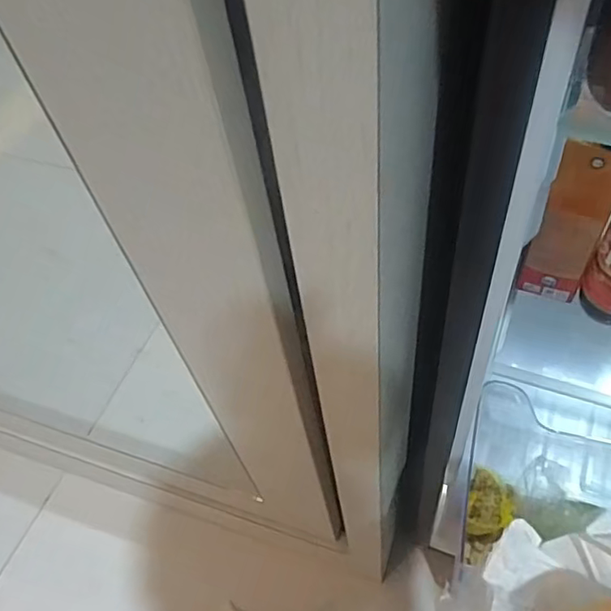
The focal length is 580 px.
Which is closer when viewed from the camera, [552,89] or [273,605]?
[552,89]

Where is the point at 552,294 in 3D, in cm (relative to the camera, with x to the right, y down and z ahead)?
(25.7, -1.2, 58.2)

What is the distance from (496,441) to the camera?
75.0 cm

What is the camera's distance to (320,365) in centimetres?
30.7

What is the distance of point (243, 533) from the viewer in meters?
0.750

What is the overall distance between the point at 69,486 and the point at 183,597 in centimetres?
26.8

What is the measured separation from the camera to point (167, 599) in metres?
0.728

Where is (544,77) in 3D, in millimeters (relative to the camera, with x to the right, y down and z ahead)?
(82, -79, 192)

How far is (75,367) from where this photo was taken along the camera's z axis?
1094mm

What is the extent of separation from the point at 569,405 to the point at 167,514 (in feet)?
1.765

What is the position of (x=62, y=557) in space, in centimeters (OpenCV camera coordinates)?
(-34.6, 36.2, 89.1)

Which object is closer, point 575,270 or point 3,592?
point 575,270

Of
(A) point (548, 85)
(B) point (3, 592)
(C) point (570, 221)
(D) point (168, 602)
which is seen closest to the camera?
(A) point (548, 85)

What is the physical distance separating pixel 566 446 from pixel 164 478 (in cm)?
51.1

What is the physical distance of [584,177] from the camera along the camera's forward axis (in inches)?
18.23

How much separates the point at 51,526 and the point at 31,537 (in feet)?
0.094

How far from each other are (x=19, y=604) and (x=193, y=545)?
288 millimetres

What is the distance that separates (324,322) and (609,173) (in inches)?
12.52

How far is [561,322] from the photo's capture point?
0.742 metres

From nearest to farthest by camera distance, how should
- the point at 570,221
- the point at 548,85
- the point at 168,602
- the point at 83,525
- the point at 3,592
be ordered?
the point at 548,85 → the point at 570,221 → the point at 168,602 → the point at 3,592 → the point at 83,525

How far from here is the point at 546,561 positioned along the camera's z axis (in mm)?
282

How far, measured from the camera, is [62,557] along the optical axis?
2.918ft

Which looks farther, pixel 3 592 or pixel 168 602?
pixel 3 592
